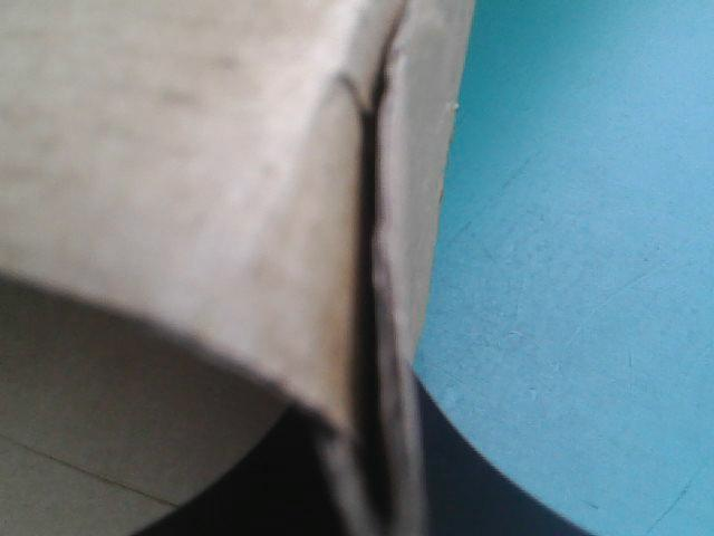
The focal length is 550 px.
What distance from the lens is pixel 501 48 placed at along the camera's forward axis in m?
0.352

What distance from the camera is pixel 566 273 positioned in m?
0.278

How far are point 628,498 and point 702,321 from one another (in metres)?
0.092

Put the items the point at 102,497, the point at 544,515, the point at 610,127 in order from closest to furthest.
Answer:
1. the point at 544,515
2. the point at 102,497
3. the point at 610,127

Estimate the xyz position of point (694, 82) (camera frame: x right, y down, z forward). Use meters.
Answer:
(0.202, -0.096, 0.332)

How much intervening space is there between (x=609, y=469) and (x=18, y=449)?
0.810 ft

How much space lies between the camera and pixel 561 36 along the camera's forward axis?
354 mm

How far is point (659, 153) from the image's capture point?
1.015 feet

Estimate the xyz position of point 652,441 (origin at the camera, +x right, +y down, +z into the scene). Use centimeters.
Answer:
(12.7, 8.5, 23.8)

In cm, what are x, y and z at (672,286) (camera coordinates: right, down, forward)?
(15.5, 2.2, 27.2)

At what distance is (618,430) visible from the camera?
241mm

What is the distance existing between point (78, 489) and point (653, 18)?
41.3cm

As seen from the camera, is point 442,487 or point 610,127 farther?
point 610,127

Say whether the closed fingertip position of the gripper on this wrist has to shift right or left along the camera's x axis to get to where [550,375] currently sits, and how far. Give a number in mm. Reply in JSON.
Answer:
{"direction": "right", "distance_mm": 88}

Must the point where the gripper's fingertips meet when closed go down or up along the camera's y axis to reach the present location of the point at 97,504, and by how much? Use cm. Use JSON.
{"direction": "down", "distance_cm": 7.4}

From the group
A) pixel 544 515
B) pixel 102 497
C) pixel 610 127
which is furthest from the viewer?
pixel 610 127

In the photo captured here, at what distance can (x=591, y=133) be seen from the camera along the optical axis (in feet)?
1.043

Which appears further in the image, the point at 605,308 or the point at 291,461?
the point at 605,308

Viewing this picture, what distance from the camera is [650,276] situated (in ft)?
0.902

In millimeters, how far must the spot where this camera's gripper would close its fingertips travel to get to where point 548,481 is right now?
152

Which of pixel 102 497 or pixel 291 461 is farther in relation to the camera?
pixel 102 497

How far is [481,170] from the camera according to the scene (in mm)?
309

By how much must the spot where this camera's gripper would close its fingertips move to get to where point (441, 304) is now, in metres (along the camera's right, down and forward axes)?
(0.041, -0.001, 0.150)

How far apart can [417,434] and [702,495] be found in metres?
0.209

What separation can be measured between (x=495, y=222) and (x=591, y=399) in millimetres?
97

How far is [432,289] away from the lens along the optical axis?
27.6 centimetres
